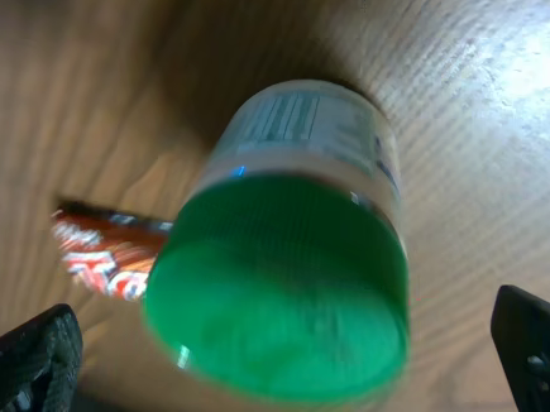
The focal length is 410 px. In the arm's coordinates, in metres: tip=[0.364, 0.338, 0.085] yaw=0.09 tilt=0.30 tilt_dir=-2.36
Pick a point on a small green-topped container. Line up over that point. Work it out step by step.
Small green-topped container: pixel (275, 296)
Going straight down, the gripper lands at: (278, 320)
Error right in the picture ≈ 0.000 m
Error up in the picture ≈ 0.009 m
Picture right, in the arm's axes = (cos(yaw), sin(yaw)) = (cos(0.09), sin(0.09)) = (0.996, 0.090)
Picture up, in the arm's axes = (-sin(yaw), cos(yaw)) = (-0.090, 0.996)
Move = error right × picture right + error up × picture up = 0.000 × (0.996, 0.090) + 0.009 × (-0.090, 0.996) = (-0.001, 0.009) m
Target = tip + move = (0.364, 0.338) + (-0.001, 0.009) = (0.363, 0.347) m
Length of the move = √((-0.001)² + 0.009²) = 0.009 m
Lined up before the move (within 0.02 m)? 0.009 < 0.02, so yes
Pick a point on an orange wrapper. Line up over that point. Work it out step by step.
Orange wrapper: pixel (111, 240)
Going straight down, the gripper lands at: (278, 320)
Error right in the picture ≈ -0.098 m
Error up in the picture ≈ -0.055 m (measured parallel to the ground, though from here the point appears above the landing spot)
Picture right, in the arm's axes = (cos(yaw), sin(yaw)) = (cos(0.09), sin(0.09)) = (0.996, 0.090)
Picture up, in the arm's axes = (-sin(yaw), cos(yaw)) = (-0.090, 0.996)
Move = error right × picture right + error up × picture up = -0.098 × (0.996, 0.090) + (-0.055) × (-0.090, 0.996) = (-0.093, -0.064) m
Target = tip + move = (0.364, 0.338) + (-0.093, -0.064) = (0.271, 0.274) m
Length of the move = √((-0.093)² + (-0.064)²) = 0.113 m
Lined up before the move (within 0.02 m)? 0.113 ≥ 0.02, so no
